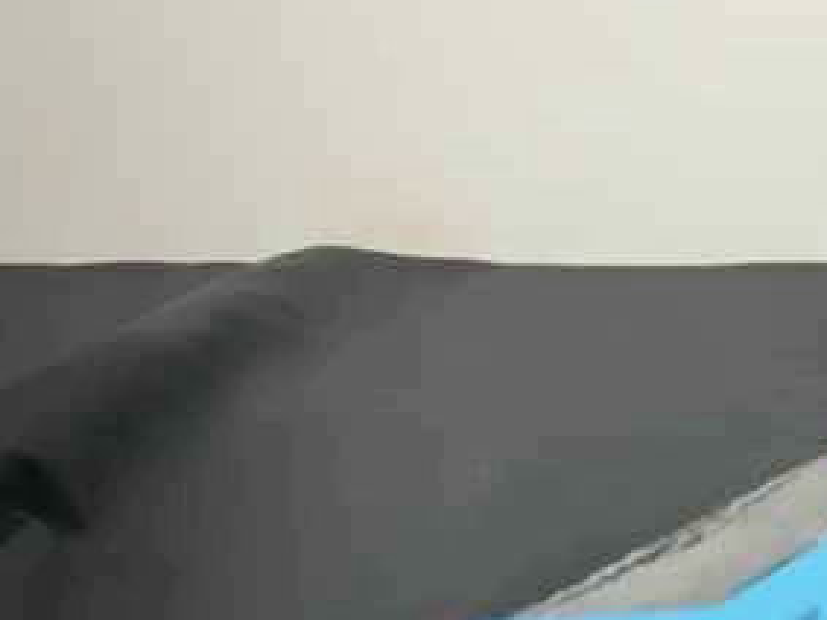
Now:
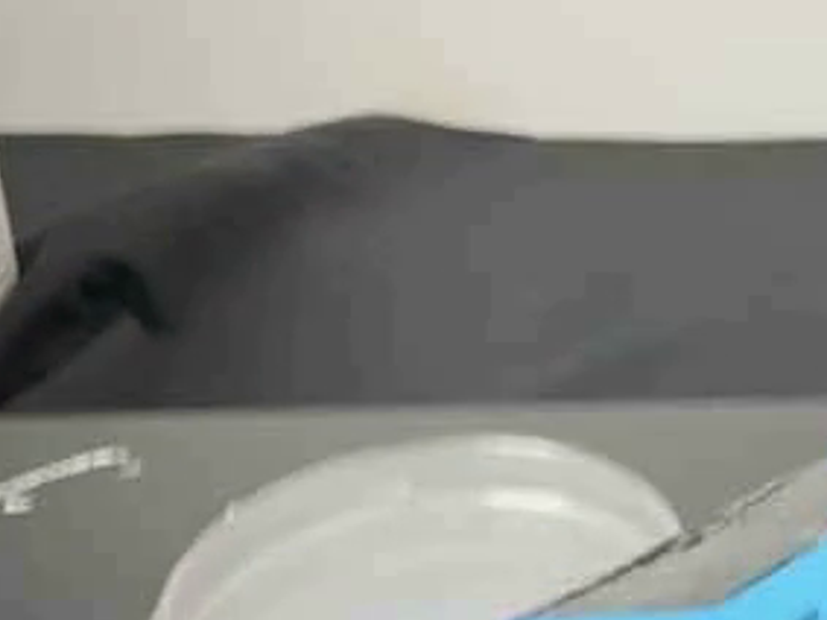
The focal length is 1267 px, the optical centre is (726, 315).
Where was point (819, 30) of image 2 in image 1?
[786, 162]
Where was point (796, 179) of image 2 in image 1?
[763, 321]
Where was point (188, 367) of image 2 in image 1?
[100, 578]
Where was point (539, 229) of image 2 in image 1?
[493, 386]
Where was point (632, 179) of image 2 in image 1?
[593, 322]
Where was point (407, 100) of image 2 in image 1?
[360, 233]
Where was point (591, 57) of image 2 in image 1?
[552, 188]
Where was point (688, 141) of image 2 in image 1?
[652, 275]
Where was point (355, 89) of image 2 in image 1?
[305, 222]
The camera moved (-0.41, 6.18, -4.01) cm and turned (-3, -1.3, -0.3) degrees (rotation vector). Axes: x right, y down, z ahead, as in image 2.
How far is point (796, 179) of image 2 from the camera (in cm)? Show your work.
Match in image 1: (763, 321)
Lens distortion: small
Corrected for the turn = (763, 321) rotated by (3, 1.3, 0.3) degrees = (792, 255)
Shift in y = 255 − 179 = 76 px
Pixels from centre = 255 − 315 = -60 px
Depth = (focal length × move down − pixels from centre × move ahead) ÷ shift = (1267 × 6.18 − (-60) × (-4.01)) ÷ 76 = (7830.06 − 240.6) ÷ 76 = 7589.46 ÷ 76 = 99.9 cm
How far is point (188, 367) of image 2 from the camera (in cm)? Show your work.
Match in image 1: (100, 578)
Lens distortion: too large to triangulate
Depth by eye ≈ 64.1 cm
